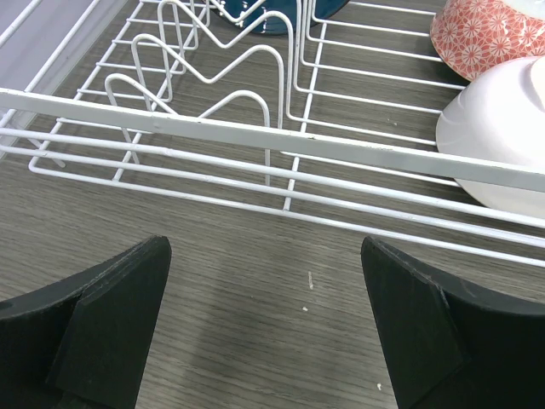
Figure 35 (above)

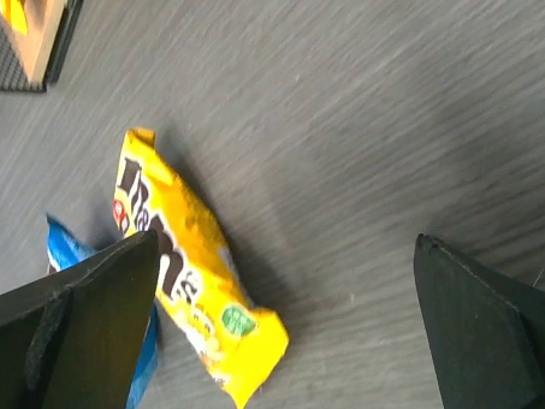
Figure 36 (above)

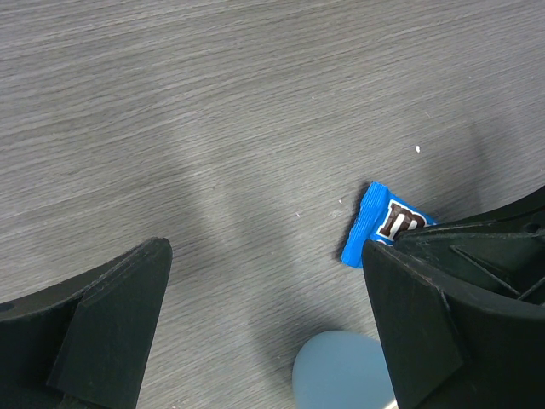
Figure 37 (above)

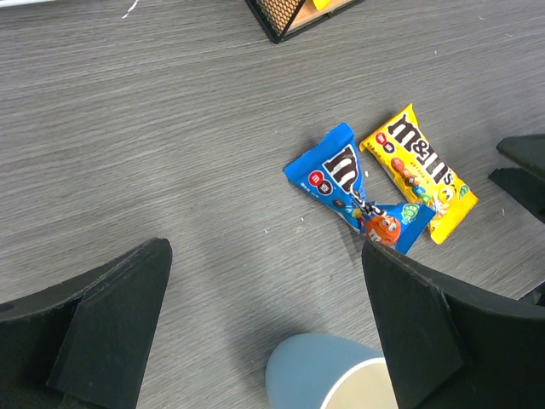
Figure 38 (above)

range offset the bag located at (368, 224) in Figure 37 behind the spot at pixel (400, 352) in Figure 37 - 5.2 in.
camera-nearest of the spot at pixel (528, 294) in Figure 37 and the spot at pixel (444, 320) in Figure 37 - The spot at pixel (444, 320) in Figure 37.
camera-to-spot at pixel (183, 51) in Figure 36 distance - 8.7 in.
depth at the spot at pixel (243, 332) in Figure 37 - 9.0 in.
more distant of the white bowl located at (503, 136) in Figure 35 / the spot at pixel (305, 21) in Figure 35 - The spot at pixel (305, 21) in Figure 35.
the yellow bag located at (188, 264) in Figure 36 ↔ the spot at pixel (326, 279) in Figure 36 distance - 2.2 in.
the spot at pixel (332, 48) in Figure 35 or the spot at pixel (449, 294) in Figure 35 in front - The spot at pixel (449, 294) in Figure 35.
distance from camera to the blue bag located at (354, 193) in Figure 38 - 10.4 in.
